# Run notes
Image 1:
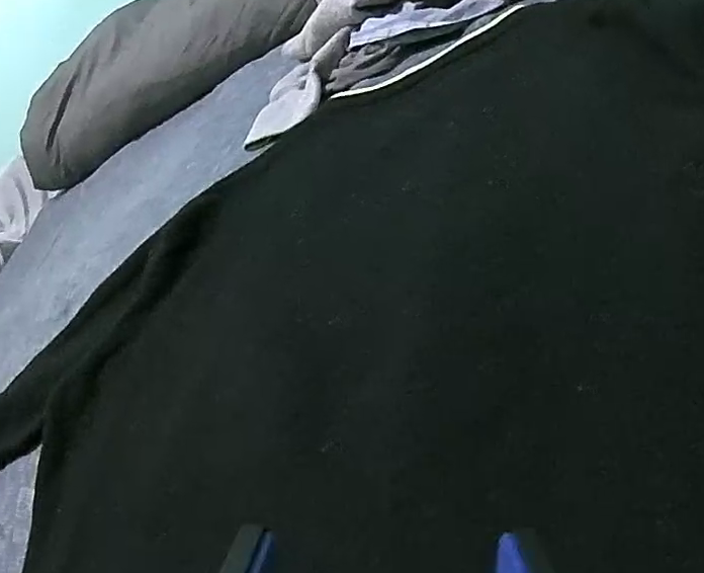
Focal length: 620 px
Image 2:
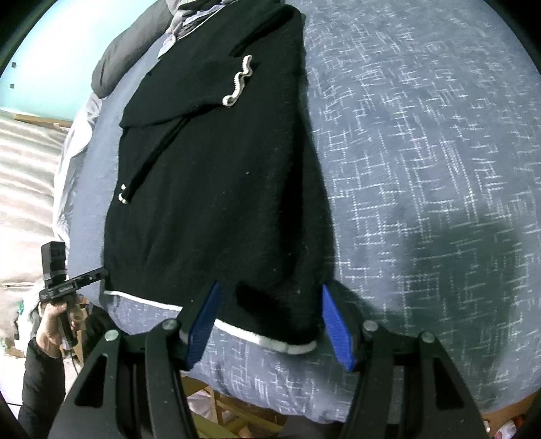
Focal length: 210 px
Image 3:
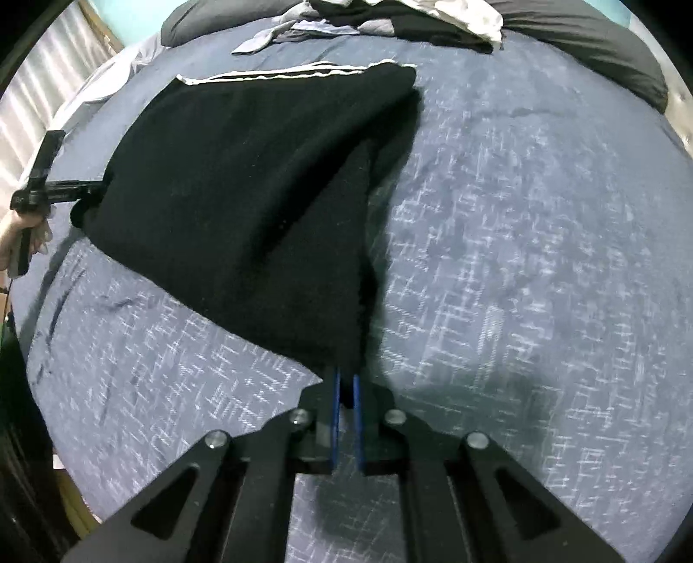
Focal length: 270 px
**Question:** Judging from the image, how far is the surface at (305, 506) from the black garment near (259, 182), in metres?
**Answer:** Roughly 0.20m

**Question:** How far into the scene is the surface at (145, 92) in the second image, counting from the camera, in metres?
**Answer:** Roughly 0.32m

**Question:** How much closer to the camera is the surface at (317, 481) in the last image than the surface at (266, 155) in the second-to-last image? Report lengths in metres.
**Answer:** 0.03m

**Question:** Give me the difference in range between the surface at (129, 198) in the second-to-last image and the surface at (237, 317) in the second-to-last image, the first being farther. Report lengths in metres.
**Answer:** Roughly 0.14m

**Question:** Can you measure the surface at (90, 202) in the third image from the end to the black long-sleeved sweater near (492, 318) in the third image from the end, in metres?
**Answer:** Roughly 0.87m

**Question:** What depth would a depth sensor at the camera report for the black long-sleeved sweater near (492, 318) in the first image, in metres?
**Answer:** Roughly 0.20m

